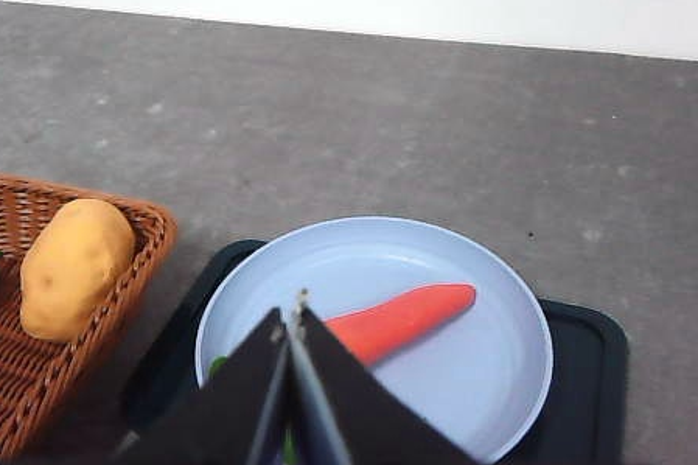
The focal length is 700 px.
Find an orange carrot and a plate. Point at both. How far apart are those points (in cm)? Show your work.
Orange carrot: pixel (401, 322), depth ≈ 40.7 cm
Plate: pixel (481, 378), depth ≈ 39.7 cm
Offset across the image ≈ 5.2 cm
Depth offset = 40.7 - 39.7 = 1.0 cm
Straight-line distance = √(offset across the image² + depth offset²) = √(5.2² + 1.0²) = 5.3 cm
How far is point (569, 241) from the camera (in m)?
0.49
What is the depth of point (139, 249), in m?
0.45
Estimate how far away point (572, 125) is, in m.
0.60
